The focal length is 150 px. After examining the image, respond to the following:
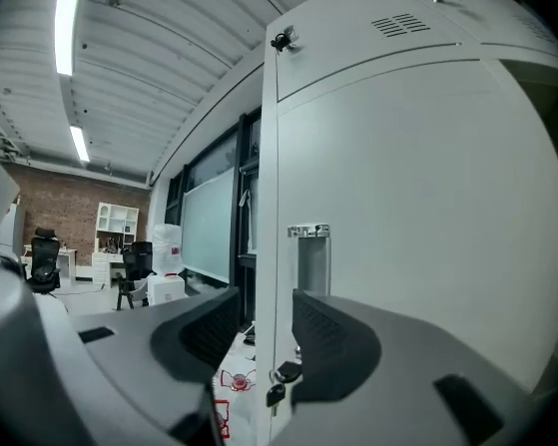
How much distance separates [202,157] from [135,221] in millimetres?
2753

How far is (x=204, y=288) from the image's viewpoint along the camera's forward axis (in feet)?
6.360

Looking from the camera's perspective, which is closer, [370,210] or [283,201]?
[370,210]

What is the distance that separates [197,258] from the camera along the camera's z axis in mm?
1919

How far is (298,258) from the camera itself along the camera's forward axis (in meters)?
0.142

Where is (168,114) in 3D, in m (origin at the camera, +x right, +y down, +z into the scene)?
(-1.548, -1.546, 1.518)

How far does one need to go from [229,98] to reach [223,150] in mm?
705

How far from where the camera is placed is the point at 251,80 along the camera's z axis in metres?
1.066

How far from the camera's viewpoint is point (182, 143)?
1.902m

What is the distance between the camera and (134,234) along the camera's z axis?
9.540 ft

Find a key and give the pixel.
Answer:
(283, 371)

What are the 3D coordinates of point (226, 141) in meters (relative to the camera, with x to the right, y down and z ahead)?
(-0.703, -1.109, 1.803)

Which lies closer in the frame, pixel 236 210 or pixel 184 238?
pixel 236 210

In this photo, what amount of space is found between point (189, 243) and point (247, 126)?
6.226ft

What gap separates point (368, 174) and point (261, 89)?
1.647 metres

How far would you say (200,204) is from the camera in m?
2.012

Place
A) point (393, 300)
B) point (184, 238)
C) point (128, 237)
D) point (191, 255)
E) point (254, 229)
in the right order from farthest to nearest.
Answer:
point (128, 237)
point (184, 238)
point (191, 255)
point (254, 229)
point (393, 300)

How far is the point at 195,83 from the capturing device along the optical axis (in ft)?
3.836
